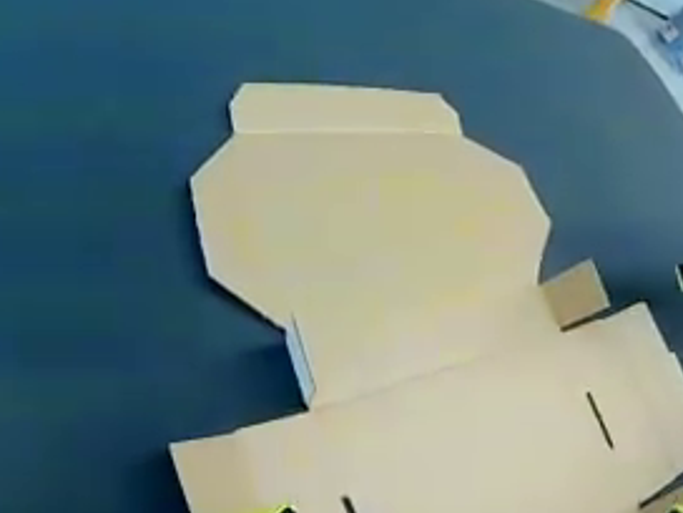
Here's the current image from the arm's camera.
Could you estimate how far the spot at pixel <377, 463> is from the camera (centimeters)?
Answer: 25.7 centimeters
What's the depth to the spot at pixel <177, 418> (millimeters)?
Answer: 238 millimeters
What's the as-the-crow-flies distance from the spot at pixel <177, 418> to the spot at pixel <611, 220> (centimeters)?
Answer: 39.8 centimeters
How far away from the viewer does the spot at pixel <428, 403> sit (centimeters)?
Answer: 28.5 centimeters
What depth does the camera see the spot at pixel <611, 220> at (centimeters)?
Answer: 43.9 centimeters
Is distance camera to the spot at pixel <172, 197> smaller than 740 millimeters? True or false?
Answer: True
